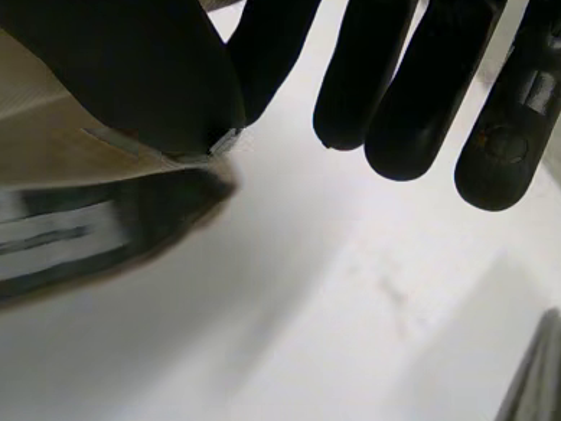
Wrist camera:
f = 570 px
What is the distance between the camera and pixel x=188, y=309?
20.3 cm.
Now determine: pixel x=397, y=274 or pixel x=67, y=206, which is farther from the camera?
Pixel x=397, y=274.
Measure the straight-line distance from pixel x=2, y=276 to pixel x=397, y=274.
19.3 cm.
